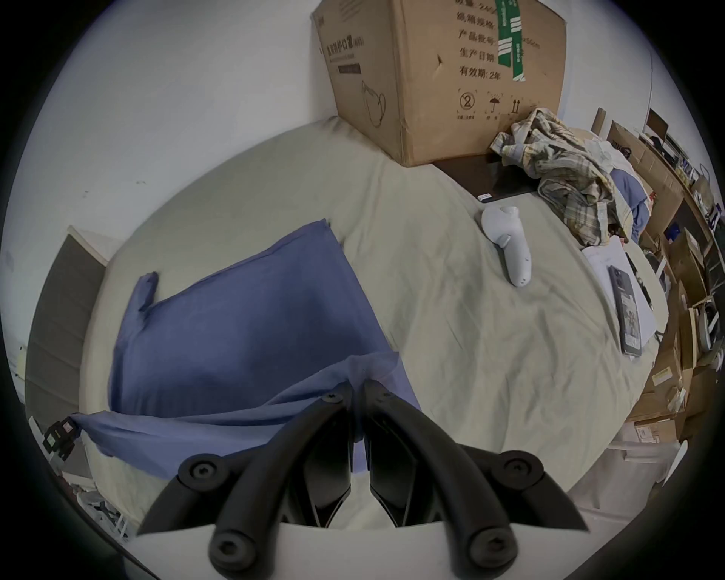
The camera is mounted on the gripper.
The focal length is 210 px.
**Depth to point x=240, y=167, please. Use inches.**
About 22.3 in

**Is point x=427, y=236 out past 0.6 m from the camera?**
No

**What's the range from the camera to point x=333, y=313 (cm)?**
About 25.4 cm

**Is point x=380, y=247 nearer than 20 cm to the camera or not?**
No

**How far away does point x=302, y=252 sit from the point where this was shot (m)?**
About 0.308 m

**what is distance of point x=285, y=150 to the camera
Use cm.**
About 55.1 cm

